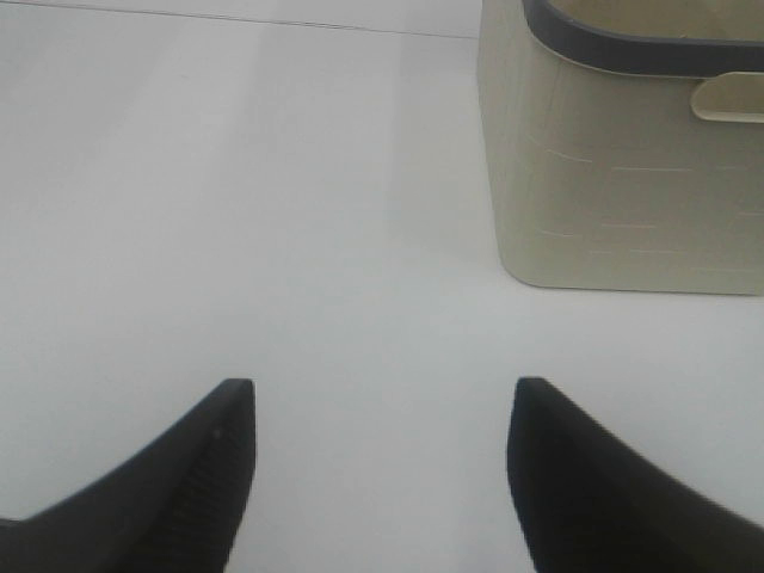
required lateral move for the beige basket @ <621, 179> ... right
axial distance tip to the beige basket @ <621, 179> (cm) ... 25.5
